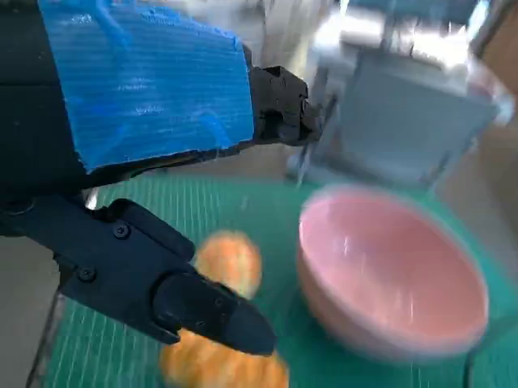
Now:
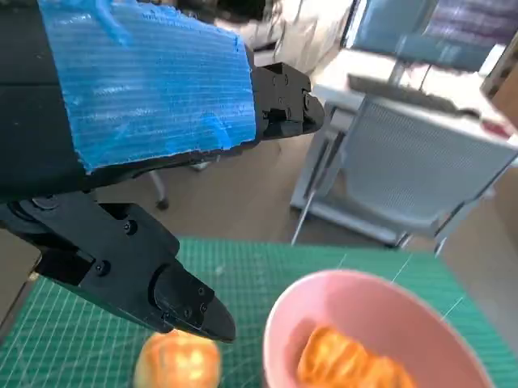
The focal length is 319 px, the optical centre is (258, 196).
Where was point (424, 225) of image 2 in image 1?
[413, 179]
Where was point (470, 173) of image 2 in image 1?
[456, 127]
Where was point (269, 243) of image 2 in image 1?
[284, 184]
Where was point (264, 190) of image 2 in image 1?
[260, 155]
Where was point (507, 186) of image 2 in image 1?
[489, 148]
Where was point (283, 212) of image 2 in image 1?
[280, 175]
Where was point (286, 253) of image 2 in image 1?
[299, 192]
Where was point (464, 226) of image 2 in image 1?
[449, 186]
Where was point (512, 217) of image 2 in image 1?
[493, 177]
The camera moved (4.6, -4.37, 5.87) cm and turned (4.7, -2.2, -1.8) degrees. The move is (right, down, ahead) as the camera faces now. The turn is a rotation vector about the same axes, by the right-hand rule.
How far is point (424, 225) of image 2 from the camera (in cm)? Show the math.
Same point in image 1: (413, 179)
Lens distortion: small
Without the rotation = (413, 179) rotated by (-4.7, 2.2, 1.8) degrees = (428, 210)
Shift in y = 210 - 225 = -15 px
Pixels from centre = 210 - 196 = 14 px
Depth = (focal length · move down - pixels from centre · move ahead) / shift = (319 · (-4.37) - 14 · 5.87) / (-15) = (-1394.03 - 82.18) / (-15) = -1476.21 / (-15) = 98.4 cm
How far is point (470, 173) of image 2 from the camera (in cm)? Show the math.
Same point in image 1: (456, 127)
Lens distortion: small
Without the rotation = (456, 127) rotated by (-4.7, 2.2, 1.8) degrees = (472, 159)
Shift in y = 159 - 173 = -14 px
Pixels from centre = 159 - 196 = -37 px
Depth = (focal length · move down - pixels from centre · move ahead) / shift = (319 · (-4.37) - (-37) · 5.87) / (-14) = (-1394.03 - (-217.19)) / (-14) = -1176.84 / (-14) = 84.1 cm
